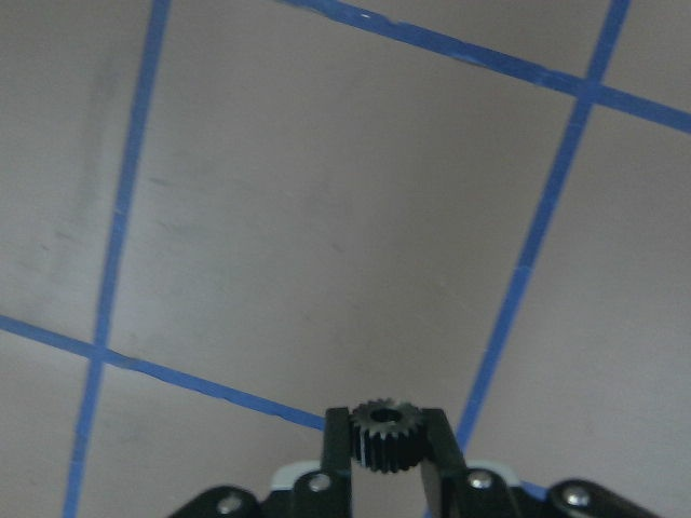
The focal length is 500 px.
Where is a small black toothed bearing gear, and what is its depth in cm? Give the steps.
Pixel: (387, 428)
Opposite edges: (351, 435), (423, 435)
Size in the image = 423 - 351 = 72 px
Physical size ≈ 2.0 cm
Depth = focal length · physical size / size in the image = 500 · 2.0 / 72 = 13.9 cm
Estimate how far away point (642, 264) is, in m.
0.290
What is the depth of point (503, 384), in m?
0.312
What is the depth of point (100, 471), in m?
0.346
